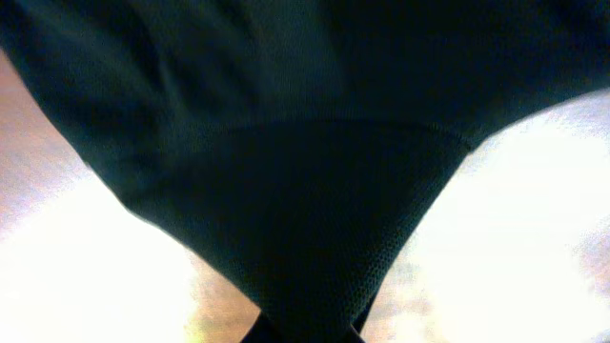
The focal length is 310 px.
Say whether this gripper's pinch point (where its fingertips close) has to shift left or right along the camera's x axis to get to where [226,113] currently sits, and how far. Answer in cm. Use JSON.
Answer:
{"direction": "left", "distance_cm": 4.3}

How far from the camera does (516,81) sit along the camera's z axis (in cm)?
16.0

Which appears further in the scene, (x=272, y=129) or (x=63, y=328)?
(x=63, y=328)

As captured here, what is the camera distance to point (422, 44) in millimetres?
156

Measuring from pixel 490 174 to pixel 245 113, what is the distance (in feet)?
0.496

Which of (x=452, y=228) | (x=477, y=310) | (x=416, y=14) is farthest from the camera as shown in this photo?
(x=477, y=310)

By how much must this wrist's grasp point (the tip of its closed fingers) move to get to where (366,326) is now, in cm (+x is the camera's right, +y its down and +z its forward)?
(4.7, 8.2, 13.6)

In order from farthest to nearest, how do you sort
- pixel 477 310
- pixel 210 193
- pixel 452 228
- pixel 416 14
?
pixel 477 310
pixel 452 228
pixel 210 193
pixel 416 14

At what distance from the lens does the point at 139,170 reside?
0.182m

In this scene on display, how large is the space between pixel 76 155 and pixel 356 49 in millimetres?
170

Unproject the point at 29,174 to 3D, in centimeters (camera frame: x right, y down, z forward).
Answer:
(-16.5, 0.2, 18.3)

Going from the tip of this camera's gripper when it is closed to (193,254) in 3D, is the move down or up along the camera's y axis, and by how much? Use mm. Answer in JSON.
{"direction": "down", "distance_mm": 21}

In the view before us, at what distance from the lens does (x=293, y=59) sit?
0.527 feet

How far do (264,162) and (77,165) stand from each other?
0.367 feet

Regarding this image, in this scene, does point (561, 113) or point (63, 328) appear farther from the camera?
point (63, 328)

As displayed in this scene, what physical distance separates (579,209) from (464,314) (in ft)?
0.345

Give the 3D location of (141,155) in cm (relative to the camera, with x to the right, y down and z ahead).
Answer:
(-9.5, -1.0, 17.9)

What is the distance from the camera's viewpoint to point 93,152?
17.4 centimetres

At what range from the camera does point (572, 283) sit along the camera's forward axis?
0.715 ft

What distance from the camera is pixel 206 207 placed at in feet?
0.566

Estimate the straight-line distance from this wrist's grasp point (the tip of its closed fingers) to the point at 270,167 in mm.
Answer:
87

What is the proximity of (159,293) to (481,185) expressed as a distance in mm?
227

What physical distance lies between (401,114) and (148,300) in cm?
21.1

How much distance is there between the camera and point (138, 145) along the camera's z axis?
0.577 feet

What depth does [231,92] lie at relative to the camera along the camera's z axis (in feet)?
0.553

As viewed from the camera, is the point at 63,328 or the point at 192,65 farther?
the point at 63,328

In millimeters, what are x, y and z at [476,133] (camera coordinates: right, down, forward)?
(96, -22, 173)
